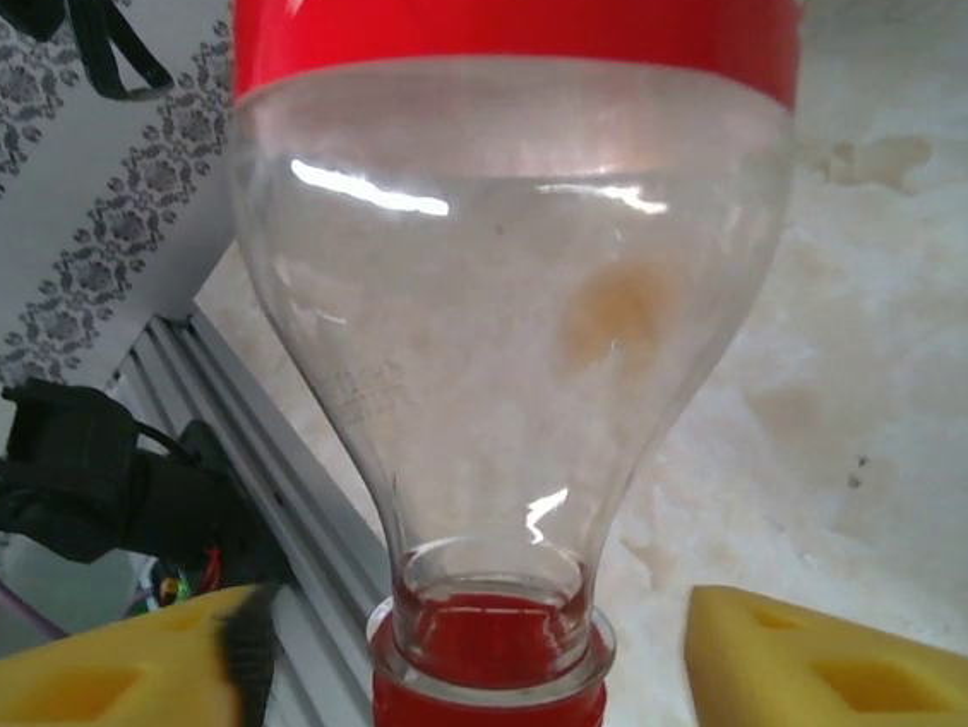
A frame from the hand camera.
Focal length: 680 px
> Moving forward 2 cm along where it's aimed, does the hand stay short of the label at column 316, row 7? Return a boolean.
false
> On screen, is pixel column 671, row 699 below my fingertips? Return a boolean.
True.
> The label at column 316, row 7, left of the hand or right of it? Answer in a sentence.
With respect to the fingers, the label at column 316, row 7 is located on the left.
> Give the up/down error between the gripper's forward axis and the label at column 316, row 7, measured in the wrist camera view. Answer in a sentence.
The up/down offset of the label at column 316, row 7 from the tool axis, in the gripper frame, is 7.6 cm up.
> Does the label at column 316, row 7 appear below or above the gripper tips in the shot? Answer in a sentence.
The label at column 316, row 7 appears above the gripper tips in the shot.
